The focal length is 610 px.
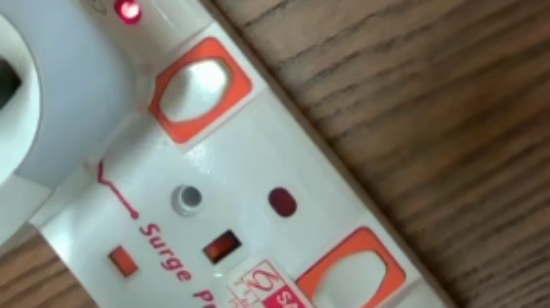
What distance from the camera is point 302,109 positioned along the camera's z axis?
15.6 centimetres

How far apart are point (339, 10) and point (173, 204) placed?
6.2 cm

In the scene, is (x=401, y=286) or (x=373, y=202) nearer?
(x=401, y=286)

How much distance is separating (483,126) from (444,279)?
39mm

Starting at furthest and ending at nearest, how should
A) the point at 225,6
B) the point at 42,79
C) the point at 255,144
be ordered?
the point at 225,6 → the point at 255,144 → the point at 42,79

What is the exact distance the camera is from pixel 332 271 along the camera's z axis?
135 millimetres

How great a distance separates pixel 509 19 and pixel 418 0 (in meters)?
0.021

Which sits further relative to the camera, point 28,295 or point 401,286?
point 28,295

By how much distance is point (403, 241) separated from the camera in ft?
0.468

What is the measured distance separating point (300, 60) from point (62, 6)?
0.067m

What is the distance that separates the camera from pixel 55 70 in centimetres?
10.2

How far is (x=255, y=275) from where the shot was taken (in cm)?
13.5

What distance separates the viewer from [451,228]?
15.6cm

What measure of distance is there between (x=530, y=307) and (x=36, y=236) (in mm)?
133

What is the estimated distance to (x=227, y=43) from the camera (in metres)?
0.136

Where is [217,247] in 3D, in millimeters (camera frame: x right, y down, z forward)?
(-13, 21, 136)

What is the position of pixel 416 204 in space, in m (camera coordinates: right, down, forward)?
(0.034, 0.013, 0.156)

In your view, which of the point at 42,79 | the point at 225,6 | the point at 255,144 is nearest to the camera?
the point at 42,79

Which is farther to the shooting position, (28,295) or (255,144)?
(28,295)

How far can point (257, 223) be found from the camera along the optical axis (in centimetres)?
13.4

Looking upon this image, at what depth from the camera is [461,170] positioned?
0.153 meters

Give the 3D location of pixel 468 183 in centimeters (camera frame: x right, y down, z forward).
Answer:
(4.6, 0.7, 15.4)

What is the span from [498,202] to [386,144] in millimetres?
30
